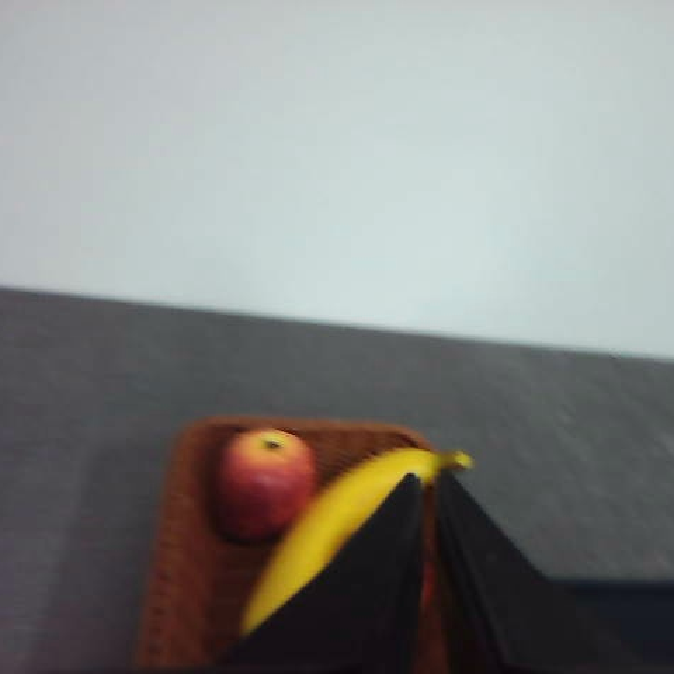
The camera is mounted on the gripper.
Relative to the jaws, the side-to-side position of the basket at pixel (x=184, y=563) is 145 mm left.
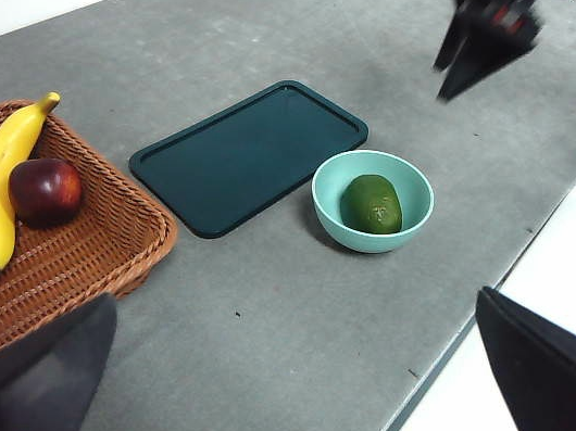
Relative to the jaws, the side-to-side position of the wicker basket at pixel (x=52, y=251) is 237 mm left.
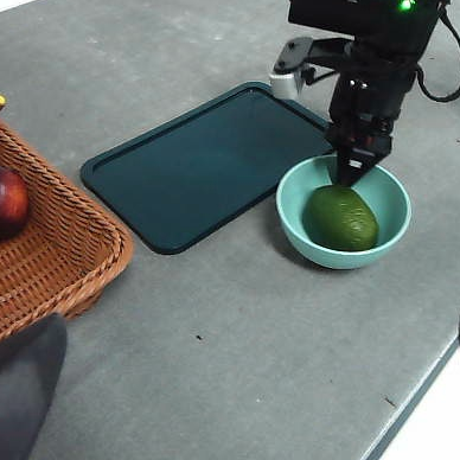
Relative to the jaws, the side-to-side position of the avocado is 68 mm right.
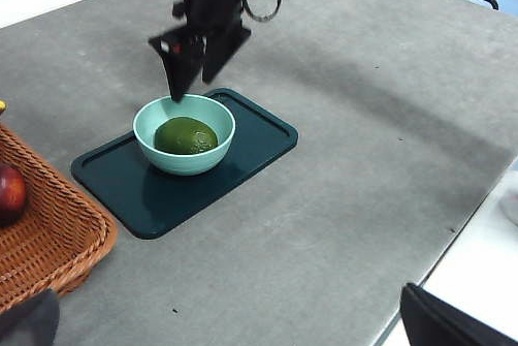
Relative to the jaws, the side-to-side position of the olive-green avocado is 58 mm left.
